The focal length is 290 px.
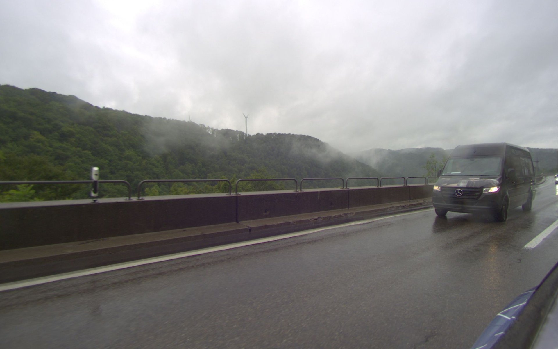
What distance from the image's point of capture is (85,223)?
218 inches

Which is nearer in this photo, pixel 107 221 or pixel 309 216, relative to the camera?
pixel 107 221

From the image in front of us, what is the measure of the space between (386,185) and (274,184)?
35.2 meters

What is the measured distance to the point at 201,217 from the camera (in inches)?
278

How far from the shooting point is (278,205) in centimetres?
866

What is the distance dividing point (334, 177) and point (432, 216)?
11.5 feet

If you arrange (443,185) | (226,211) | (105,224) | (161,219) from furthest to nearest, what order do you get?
(443,185)
(226,211)
(161,219)
(105,224)

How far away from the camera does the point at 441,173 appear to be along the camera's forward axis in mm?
10455

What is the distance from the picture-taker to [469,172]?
9715 mm

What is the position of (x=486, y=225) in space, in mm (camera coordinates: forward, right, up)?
(8121, 5945, -1463)

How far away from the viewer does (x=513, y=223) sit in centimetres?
842

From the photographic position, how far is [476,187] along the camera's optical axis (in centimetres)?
889

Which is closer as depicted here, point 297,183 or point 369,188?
point 297,183

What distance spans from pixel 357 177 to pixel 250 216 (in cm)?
541

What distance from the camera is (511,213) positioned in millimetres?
9651

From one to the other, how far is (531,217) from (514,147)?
2355 mm

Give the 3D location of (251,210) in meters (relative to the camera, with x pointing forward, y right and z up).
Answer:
(8.03, -0.67, -1.06)

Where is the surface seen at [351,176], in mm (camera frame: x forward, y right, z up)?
(11280, 2982, -196)

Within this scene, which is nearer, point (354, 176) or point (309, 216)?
point (309, 216)

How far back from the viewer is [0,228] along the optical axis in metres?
4.76

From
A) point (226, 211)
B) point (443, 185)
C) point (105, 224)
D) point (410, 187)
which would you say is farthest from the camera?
point (410, 187)

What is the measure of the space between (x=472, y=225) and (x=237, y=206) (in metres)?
6.60

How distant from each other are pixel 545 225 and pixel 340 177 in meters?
5.89
